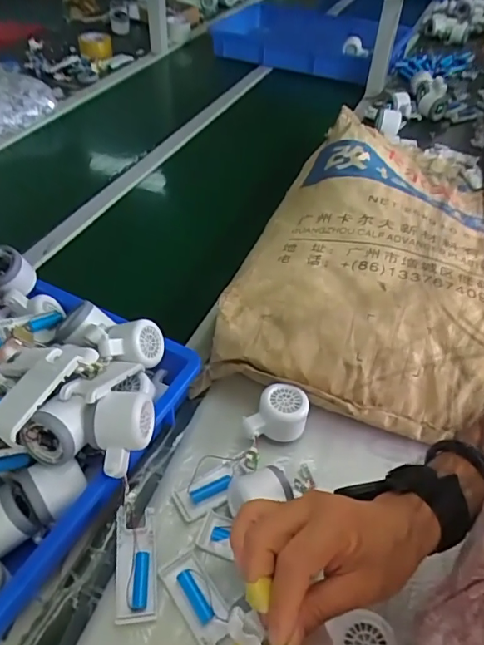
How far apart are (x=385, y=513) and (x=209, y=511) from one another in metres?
0.28

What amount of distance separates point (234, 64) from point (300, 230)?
111.2 centimetres

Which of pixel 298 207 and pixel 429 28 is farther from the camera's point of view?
pixel 429 28

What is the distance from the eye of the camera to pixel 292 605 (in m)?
0.26

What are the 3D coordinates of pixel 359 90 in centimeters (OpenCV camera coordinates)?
(39.9, -78.7, 167.3)

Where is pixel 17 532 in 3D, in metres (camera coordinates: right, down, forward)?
(-0.216, 0.202, 0.475)

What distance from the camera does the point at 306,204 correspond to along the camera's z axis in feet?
2.51

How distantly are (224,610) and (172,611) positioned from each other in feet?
0.17

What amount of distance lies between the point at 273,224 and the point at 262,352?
0.24 metres

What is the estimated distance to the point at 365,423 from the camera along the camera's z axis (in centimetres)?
59.6

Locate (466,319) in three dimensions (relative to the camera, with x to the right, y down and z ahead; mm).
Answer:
(269, -3, 592)

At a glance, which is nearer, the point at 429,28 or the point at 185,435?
the point at 185,435

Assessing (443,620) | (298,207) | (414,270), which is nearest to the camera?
(443,620)

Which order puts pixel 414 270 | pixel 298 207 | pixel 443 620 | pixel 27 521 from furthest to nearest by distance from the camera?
pixel 298 207 > pixel 414 270 > pixel 27 521 > pixel 443 620

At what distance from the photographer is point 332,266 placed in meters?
0.65

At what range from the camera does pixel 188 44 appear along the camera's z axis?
5.372 feet

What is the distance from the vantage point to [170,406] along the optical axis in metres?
0.56

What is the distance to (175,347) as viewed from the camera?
61.1 cm

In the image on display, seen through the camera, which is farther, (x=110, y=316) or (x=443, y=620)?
(x=110, y=316)

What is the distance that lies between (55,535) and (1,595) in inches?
2.45

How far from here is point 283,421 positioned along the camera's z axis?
571 millimetres

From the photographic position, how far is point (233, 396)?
638mm

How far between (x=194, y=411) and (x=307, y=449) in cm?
15.1
